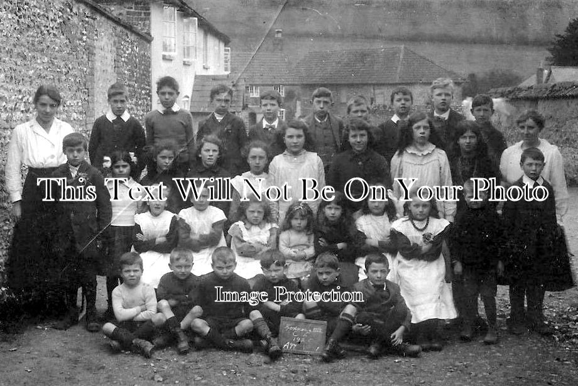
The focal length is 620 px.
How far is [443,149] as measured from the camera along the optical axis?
3.90m

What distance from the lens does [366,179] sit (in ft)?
12.9

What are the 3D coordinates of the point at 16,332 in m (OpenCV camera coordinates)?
(-1.62, 0.84, 3.73)

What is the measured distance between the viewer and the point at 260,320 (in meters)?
3.50

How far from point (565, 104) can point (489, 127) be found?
78 centimetres

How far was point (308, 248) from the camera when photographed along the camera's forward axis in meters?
3.81

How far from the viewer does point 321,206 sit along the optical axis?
12.6 ft

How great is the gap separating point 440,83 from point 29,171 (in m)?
2.67

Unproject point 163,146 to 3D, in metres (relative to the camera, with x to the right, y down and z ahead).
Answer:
(-0.82, -0.30, 4.04)

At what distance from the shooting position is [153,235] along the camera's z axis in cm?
389

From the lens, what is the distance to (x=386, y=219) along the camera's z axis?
3.80 meters

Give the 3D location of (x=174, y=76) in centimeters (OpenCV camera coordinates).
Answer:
(-83, -84, 450)

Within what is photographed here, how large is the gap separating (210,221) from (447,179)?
1.49 metres

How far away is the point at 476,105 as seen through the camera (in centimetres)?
402

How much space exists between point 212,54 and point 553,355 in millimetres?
2759

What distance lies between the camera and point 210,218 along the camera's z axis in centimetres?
395

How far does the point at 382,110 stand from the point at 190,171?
4.50 ft

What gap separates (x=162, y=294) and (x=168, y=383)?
69cm
